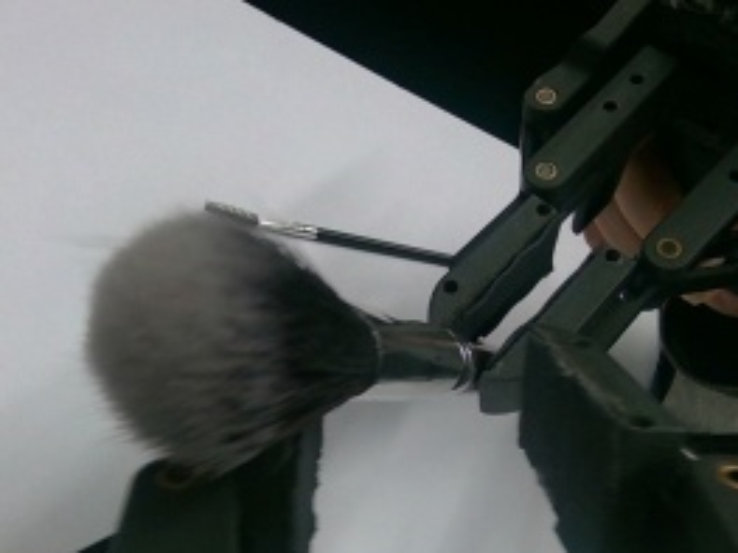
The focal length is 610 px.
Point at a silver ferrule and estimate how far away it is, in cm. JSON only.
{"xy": [430, 366], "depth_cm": 11.2}
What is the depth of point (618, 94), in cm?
14.8
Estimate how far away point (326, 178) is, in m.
0.363
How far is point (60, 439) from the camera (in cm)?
18.9
